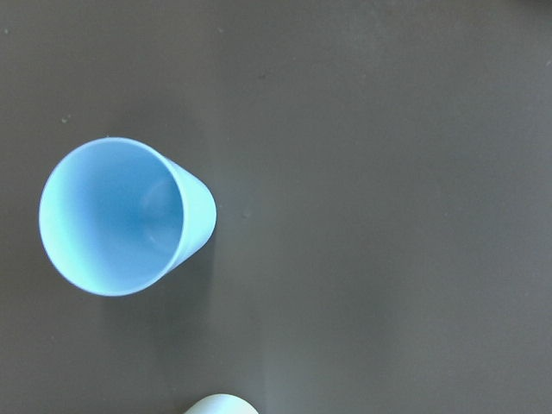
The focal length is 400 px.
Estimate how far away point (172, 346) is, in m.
0.27
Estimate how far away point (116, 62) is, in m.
0.28
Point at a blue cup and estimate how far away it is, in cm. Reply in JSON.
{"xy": [125, 215], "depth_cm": 26.1}
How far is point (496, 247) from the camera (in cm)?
24.4
